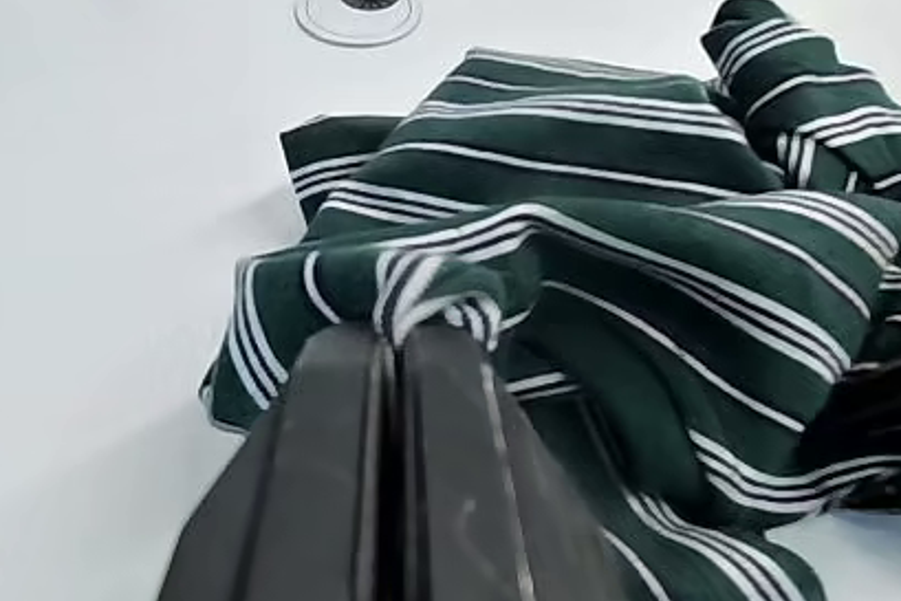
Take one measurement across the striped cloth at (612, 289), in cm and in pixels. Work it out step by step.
Actual size ≈ 16.0 cm
Endpoints: (352, 119), (892, 472)
Apparent size = √((892 - 352)² + (472 - 119)²) = 645 px
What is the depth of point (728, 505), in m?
0.140
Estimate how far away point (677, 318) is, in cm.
13.9
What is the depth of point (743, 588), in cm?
12.9
